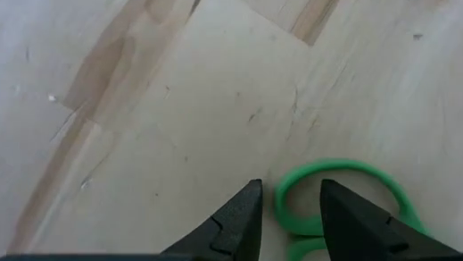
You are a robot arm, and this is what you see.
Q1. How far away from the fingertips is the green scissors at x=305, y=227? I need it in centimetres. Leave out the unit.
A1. 1.4

